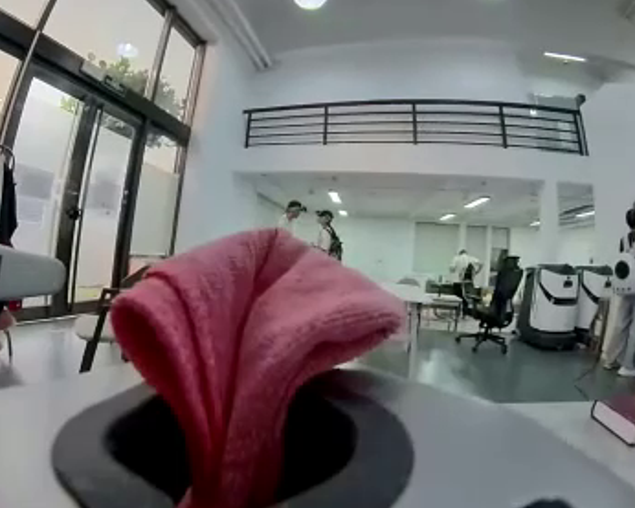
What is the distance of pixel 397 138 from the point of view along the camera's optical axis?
165.62 inches

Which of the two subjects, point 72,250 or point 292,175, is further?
point 292,175

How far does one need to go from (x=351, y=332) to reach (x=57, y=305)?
333.3 centimetres

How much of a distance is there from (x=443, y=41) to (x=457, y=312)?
4.553 metres

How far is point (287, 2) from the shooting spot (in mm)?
3667

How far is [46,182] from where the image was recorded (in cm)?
177.7

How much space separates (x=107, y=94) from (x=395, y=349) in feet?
14.426

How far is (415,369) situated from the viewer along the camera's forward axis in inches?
110.56

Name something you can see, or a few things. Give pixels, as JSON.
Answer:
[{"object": "cloth", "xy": [254, 307]}]

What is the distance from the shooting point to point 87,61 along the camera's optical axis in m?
1.760

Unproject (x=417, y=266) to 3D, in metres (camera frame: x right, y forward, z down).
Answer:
(1.936, 5.513, 0.268)

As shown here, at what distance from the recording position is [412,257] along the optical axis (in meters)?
5.621

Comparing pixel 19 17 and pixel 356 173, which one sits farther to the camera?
pixel 356 173

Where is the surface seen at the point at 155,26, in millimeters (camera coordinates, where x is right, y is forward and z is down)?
(-2042, 2551, -3089)

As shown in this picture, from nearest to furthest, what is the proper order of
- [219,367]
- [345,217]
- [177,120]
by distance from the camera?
[219,367] < [177,120] < [345,217]

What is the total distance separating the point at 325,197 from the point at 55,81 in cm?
474.7

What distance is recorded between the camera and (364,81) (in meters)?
4.309

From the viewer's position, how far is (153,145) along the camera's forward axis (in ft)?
10.063
